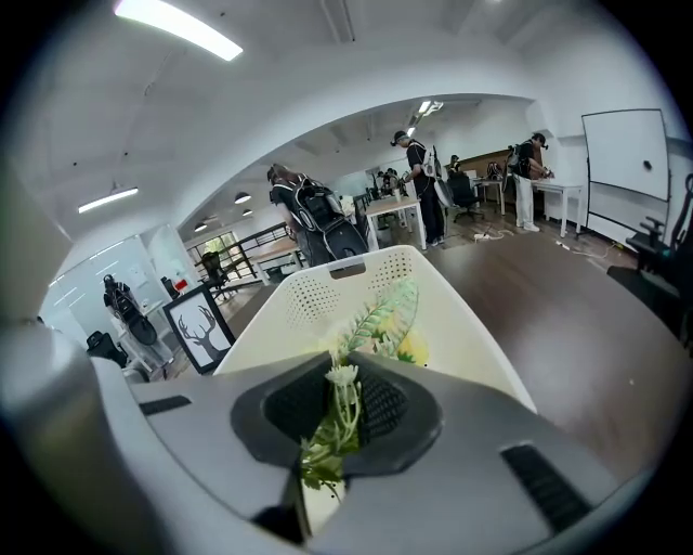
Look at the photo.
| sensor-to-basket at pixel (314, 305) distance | 13.8 in |
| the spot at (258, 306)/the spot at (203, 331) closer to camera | The spot at (203, 331) |
